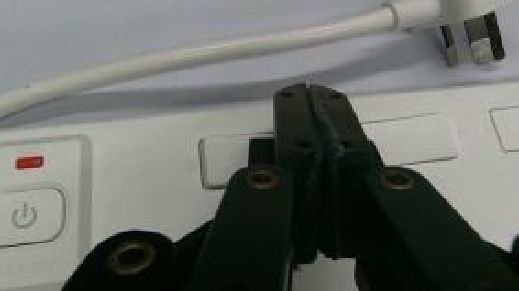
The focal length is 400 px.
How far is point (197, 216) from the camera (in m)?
0.103
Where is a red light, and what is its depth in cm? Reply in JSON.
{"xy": [30, 161], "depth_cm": 10.2}
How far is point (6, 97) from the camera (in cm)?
12.5
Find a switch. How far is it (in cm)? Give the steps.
Position in the image: (24, 213)
Endpoints: (24, 191), (24, 244)
Apparent size = 244 - 191 = 53 px
Physical size ≈ 1.3 cm
Depth = focal length * physical size / apparent size = 400 * 1.3 / 53 = 9.8 cm
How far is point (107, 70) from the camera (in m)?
0.126
